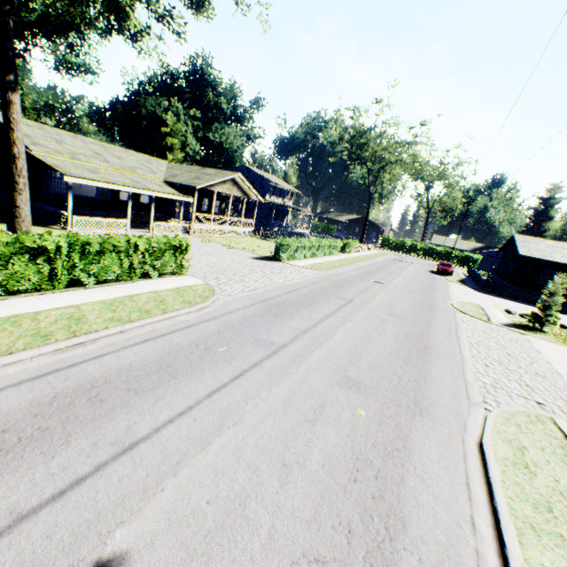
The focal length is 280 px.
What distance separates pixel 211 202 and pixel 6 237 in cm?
2847

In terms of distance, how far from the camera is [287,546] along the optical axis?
3.57 meters

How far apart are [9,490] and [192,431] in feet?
7.66

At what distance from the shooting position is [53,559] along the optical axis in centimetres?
302

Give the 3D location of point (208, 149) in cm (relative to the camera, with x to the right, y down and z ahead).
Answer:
(-1622, -2907, 6141)

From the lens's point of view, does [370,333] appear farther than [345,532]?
Yes

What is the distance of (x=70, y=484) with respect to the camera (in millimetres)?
3762

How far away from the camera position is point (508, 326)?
16750mm

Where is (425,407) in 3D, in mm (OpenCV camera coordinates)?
(3574, 3106, 7125)

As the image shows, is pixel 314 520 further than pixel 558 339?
No

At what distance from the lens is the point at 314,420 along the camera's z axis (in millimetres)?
5867

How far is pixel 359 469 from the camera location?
194 inches

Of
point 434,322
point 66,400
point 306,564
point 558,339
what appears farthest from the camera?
point 558,339

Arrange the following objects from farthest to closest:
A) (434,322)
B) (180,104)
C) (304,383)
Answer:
(180,104), (434,322), (304,383)

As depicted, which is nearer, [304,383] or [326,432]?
[326,432]

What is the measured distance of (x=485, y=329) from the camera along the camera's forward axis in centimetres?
1530

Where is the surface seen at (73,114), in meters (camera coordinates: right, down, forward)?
(-53.17, -42.83, 71.94)

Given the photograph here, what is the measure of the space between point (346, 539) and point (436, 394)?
17.2 ft

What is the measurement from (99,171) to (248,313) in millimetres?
18616

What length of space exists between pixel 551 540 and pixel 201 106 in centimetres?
6759

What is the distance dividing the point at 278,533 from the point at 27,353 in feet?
19.8

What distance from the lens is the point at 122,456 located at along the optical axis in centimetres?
428

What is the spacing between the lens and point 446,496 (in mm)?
4754
